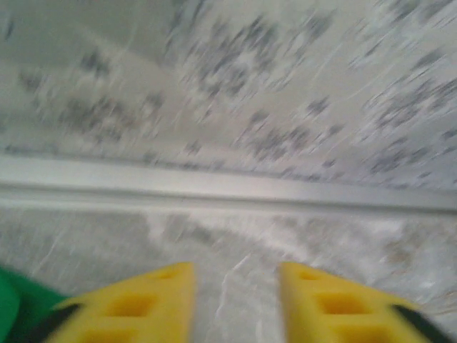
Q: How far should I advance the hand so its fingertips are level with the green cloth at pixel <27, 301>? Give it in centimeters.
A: 3.0 cm.
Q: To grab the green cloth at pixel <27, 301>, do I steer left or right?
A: Left.
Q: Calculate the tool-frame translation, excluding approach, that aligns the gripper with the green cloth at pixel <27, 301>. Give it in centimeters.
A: Left by 10.7 cm, then down by 5.1 cm.
